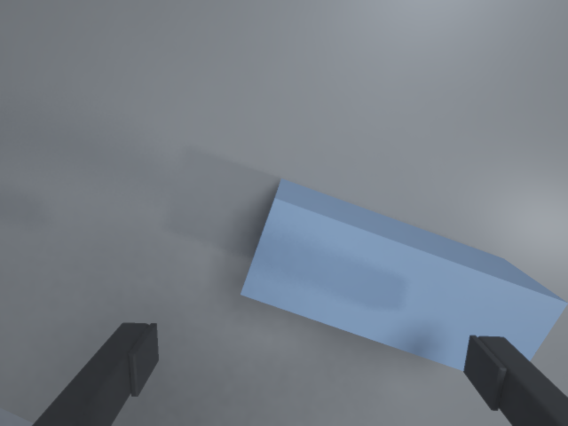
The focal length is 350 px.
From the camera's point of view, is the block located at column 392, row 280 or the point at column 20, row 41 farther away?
The more distant is the point at column 20, row 41.
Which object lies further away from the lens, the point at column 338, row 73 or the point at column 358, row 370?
the point at column 358, row 370
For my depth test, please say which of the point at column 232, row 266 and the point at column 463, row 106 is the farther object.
It's the point at column 232, row 266.
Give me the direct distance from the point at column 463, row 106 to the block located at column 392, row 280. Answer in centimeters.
They're about 9.1 cm apart.
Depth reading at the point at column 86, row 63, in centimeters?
I'd say 16.6 cm.
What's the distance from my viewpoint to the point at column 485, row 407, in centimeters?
Approximately 20.7 cm.
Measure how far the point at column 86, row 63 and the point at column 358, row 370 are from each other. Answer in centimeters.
21.9 cm
